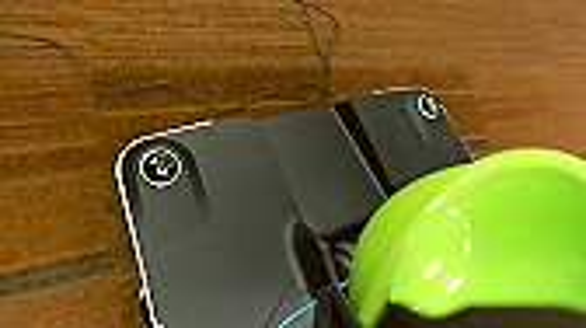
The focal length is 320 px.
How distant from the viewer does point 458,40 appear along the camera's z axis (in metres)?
1.218

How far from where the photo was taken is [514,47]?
52.02 inches

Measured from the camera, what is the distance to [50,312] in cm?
58.0

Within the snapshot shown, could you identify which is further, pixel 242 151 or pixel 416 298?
pixel 242 151

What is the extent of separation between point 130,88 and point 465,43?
1190 mm

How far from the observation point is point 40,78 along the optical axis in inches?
26.92

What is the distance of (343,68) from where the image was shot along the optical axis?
989mm

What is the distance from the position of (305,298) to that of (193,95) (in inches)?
22.52

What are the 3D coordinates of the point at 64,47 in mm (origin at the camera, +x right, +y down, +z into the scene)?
(-520, -267, 719)

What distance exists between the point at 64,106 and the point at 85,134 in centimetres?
7.7

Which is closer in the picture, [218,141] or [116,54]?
[218,141]

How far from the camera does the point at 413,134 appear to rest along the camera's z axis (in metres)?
0.629

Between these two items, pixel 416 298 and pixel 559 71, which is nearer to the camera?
pixel 416 298

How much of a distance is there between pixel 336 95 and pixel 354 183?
0.453 metres

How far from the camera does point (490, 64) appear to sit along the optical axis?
4.069 ft

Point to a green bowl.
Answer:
(476,246)

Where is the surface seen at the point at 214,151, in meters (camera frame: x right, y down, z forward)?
(-0.118, -0.019, 0.475)

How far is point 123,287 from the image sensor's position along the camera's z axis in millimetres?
627
